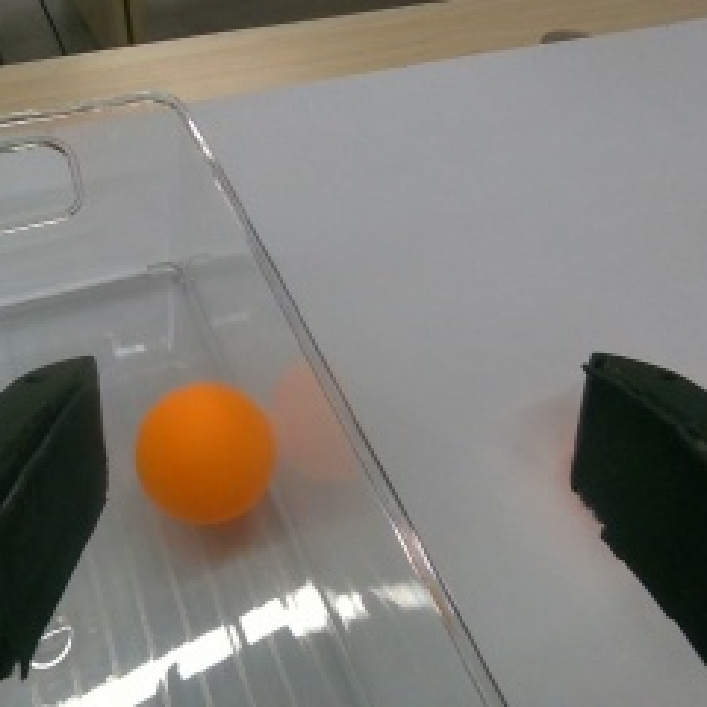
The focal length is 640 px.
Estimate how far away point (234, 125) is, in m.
0.32
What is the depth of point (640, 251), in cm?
28.7
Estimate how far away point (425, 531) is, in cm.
20.4
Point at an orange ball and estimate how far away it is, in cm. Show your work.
Pixel: (204, 452)
Opposite edges: (206, 384), (206, 525)
Apparent size = 525 − 384 = 141 px
True size ≈ 4.0 cm
Distance from the camera = focal length × true size ÷ apparent size = 640 × 4.0 ÷ 141 = 18.2 cm
